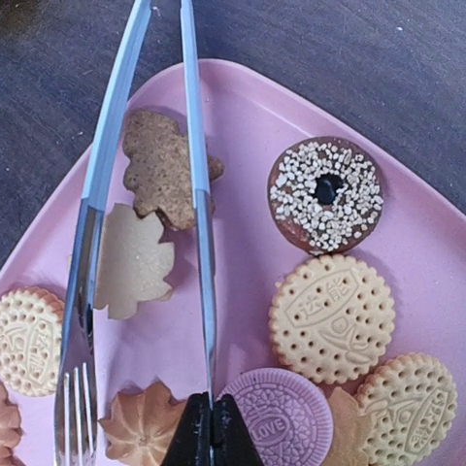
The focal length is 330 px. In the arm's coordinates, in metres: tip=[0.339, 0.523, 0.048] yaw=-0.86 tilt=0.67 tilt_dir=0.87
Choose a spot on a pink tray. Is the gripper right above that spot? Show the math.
Pink tray: at (447, 272)
Going straight down, the gripper lands at: (219, 390)
Error right in the image ≈ 0.098 m
Error up in the image ≈ 0.039 m
Image right, in the arm's axes = (cos(yaw), sin(yaw)) = (cos(-0.86), sin(-0.86)) = (0.652, -0.758)
Image up, in the arm's axes = (-sin(yaw), cos(yaw)) = (0.758, 0.652)
Move = error right × image right + error up × image up = 0.098 × (0.652, -0.758) + 0.039 × (0.758, 0.652) = (0.093, -0.049) m
New position = tip + move = (0.339, 0.523) + (0.093, -0.049) = (0.432, 0.474) m
Distance to move = √(0.093² + (-0.049)²) = 0.105 m
Lined up (within 0.02 m)? 0.105 ≥ 0.02, so no
